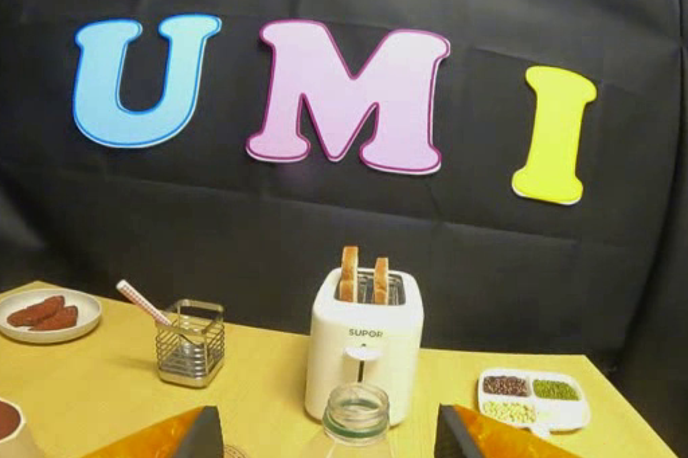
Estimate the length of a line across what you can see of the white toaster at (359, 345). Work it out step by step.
Actual span ≈ 11.7 cm
Edges: (310, 341), (418, 350)
Span in pixels = √((418 - 310)² + (350 - 341)²) = 108 px
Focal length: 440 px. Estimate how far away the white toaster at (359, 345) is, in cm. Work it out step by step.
Distance from the camera = focal length · actual span / span in pixels = 440 · 11.7 / 108 = 47.7 cm
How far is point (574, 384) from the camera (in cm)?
55.2
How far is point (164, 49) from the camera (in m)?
0.755
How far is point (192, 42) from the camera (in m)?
0.752
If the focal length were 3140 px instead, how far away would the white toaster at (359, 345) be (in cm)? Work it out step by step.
Distance from the camera = focal length · actual span / span in pixels = 3140 · 11.7 / 108 = 340.2 cm
